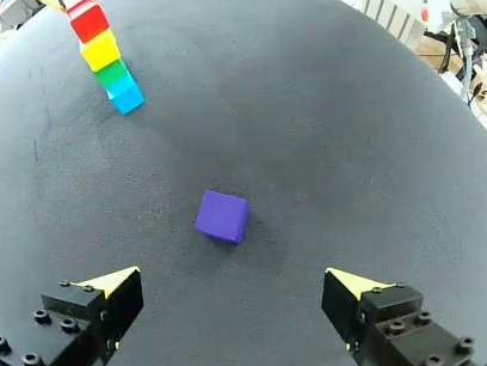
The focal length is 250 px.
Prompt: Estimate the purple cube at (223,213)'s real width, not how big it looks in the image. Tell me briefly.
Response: Around 3.3 centimetres across.

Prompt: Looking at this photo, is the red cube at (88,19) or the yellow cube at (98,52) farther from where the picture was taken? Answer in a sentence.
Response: That's the yellow cube.

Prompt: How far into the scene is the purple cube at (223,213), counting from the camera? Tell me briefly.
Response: Depth: 17.3 centimetres.

